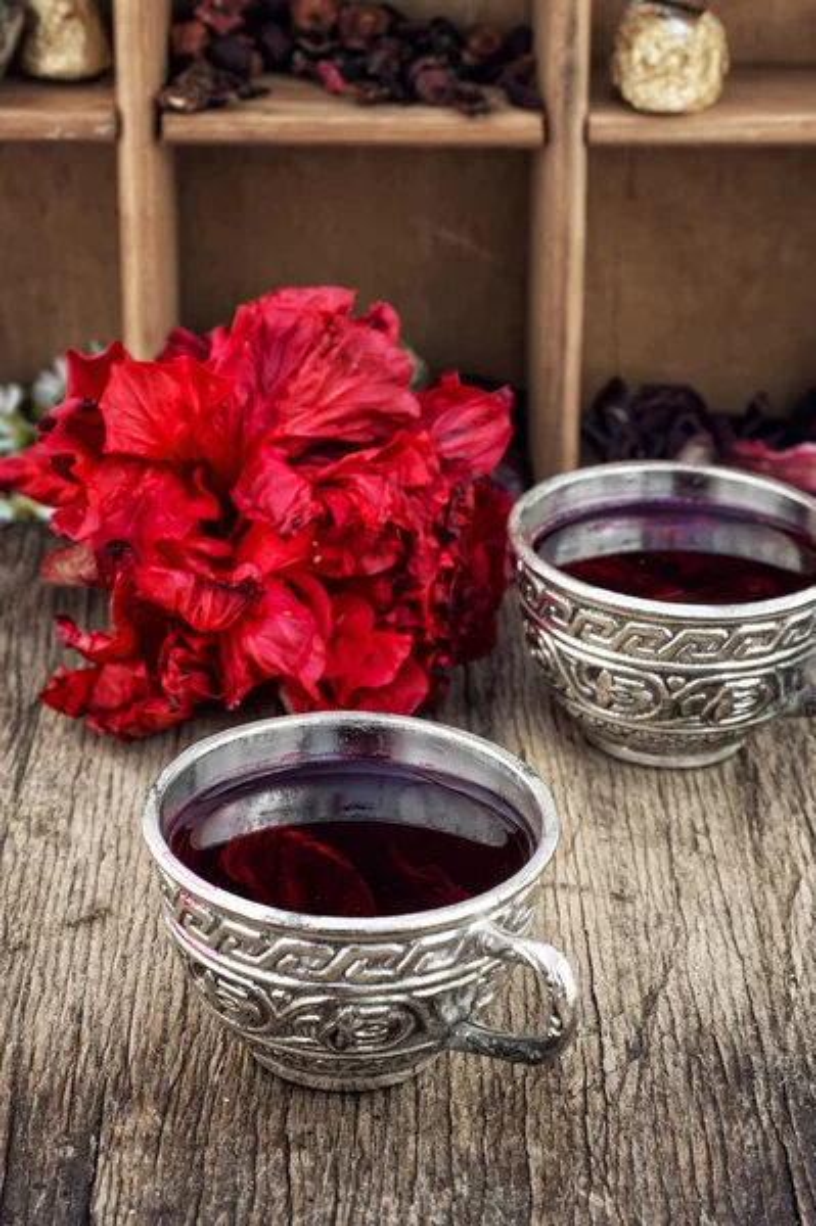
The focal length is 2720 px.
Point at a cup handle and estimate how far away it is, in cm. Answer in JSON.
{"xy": [557, 1000], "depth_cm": 50.3}
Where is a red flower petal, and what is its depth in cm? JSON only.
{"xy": [138, 507], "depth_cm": 63.7}
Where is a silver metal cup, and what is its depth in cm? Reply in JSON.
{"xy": [360, 963], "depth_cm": 50.0}
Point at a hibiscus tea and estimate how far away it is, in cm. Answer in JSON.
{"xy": [350, 838], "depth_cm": 54.0}
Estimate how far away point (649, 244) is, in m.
0.854
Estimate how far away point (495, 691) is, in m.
0.700
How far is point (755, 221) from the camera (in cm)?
84.9
